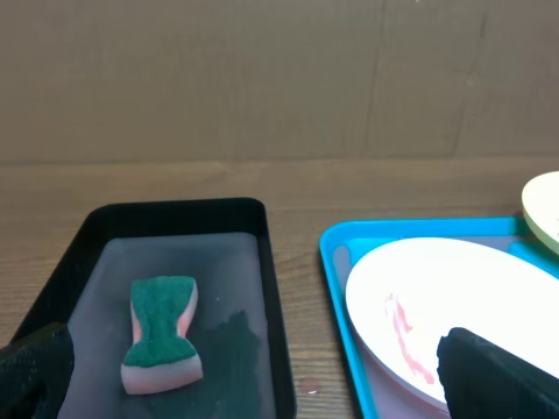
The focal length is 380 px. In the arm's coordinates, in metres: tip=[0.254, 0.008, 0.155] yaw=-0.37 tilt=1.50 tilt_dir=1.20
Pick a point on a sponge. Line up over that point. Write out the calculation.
Sponge: pixel (163, 332)
Going straight down, the gripper lands: below the picture
Gap right in the picture ≈ -0.073 m
Gap up in the picture ≈ 0.132 m
Picture right, in the arm's axes = (cos(yaw), sin(yaw)) = (cos(-0.37), sin(-0.37)) = (0.932, -0.362)
Picture up, in the arm's axes = (-sin(yaw), cos(yaw)) = (0.362, 0.932)
Move = gap right · picture right + gap up · picture up = -0.073 · (0.932, -0.362) + 0.132 · (0.362, 0.932) = (-0.020, 0.149) m
New position = tip + move = (0.254, 0.008) + (-0.020, 0.149) = (0.234, 0.157) m
Distance to move = √((-0.020)² + 0.149²) = 0.150 m
Lined up to begin with (within 0.02 m)? 0.150 ≥ 0.02, so no
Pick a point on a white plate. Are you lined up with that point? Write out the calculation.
White plate: pixel (478, 314)
Going straight down, the gripper lands: below the picture
Gap right in the picture ≈ 0.183 m
Gap up in the picture ≈ 0.164 m
Picture right, in the arm's axes = (cos(yaw), sin(yaw)) = (cos(-0.37), sin(-0.37)) = (0.932, -0.362)
Picture up, in the arm's axes = (-sin(yaw), cos(yaw)) = (0.362, 0.932)
Move = gap right · picture right + gap up · picture up = 0.183 · (0.932, -0.362) + 0.164 · (0.362, 0.932) = (0.230, 0.087) m
New position = tip + move = (0.254, 0.008) + (0.230, 0.087) = (0.484, 0.095) m
Distance to move = √(0.230² + 0.087²) = 0.246 m
Lined up (within 0.02 m)? 0.246 ≥ 0.02, so no
